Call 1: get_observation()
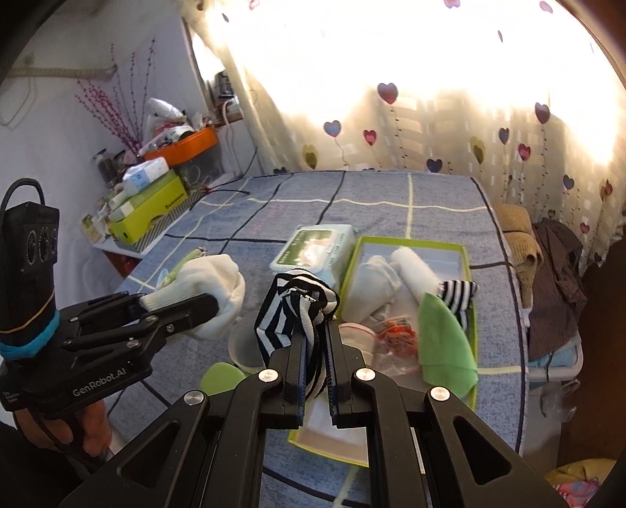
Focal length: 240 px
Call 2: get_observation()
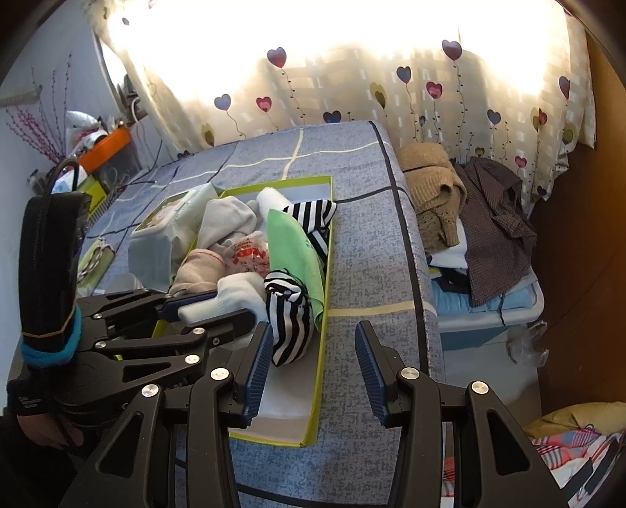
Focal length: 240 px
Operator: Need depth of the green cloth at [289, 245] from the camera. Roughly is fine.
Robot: Approx. 19 cm
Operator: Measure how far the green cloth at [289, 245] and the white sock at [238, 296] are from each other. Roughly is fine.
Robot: Approx. 6 cm
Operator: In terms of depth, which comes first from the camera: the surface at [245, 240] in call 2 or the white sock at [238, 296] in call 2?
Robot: The white sock at [238, 296] in call 2
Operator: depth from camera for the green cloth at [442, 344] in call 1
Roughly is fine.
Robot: Approx. 19 cm
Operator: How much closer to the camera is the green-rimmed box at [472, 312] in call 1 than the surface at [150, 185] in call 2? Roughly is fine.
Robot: 31 cm
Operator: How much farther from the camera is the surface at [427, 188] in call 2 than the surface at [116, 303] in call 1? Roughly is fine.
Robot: 27 cm
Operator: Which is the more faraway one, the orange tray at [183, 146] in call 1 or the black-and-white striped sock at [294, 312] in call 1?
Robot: The orange tray
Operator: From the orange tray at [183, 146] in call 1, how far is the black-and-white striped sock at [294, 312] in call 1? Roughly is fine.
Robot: Approx. 79 cm
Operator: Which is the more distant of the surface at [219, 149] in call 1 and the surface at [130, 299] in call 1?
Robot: The surface at [219, 149] in call 1
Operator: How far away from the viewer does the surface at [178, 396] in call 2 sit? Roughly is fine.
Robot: Approx. 7 cm
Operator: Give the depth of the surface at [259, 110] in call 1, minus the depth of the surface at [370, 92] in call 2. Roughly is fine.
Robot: 8 cm
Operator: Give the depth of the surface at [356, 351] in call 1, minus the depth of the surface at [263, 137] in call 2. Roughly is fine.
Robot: -43 cm
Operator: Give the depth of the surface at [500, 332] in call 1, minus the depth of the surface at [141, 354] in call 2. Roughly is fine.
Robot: 11 cm
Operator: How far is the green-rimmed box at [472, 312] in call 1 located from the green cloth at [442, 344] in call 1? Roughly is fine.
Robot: Approx. 6 cm
